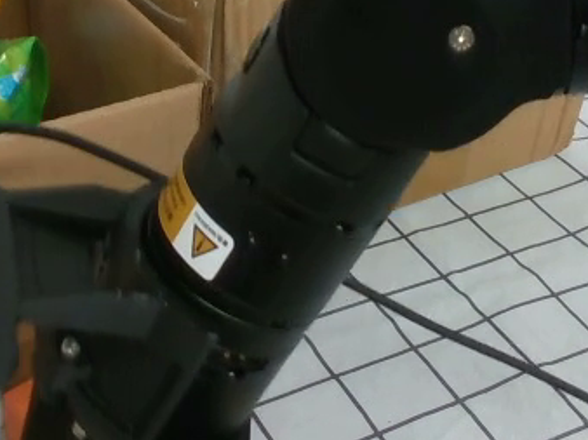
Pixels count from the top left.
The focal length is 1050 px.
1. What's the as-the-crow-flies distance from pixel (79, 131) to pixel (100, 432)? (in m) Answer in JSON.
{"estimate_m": 0.162}
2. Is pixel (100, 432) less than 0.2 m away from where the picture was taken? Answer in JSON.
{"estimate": false}
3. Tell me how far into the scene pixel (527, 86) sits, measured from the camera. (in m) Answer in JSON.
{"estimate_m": 0.237}
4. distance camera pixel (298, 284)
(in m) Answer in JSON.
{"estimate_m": 0.279}
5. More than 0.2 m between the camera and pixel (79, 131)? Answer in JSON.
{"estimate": true}
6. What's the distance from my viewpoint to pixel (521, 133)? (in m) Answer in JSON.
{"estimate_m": 0.664}
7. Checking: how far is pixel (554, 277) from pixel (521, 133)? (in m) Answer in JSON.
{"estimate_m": 0.108}
